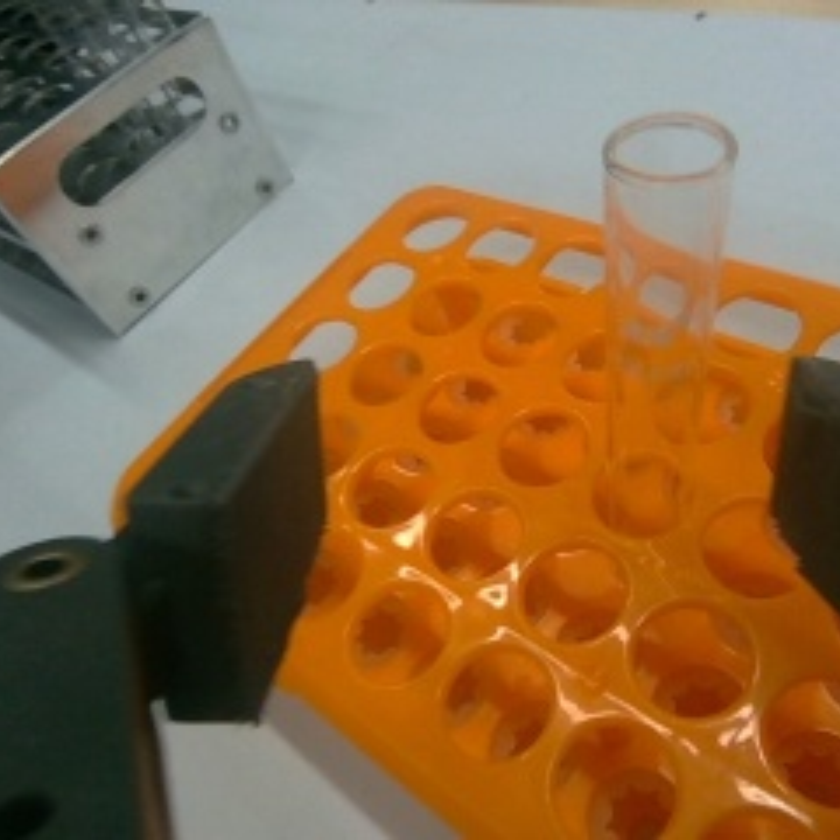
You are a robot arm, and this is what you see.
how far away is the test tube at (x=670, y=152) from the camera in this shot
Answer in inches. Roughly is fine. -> 4 in.
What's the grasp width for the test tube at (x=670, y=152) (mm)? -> 14 mm.
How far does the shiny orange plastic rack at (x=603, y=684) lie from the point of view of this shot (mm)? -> 119 mm.
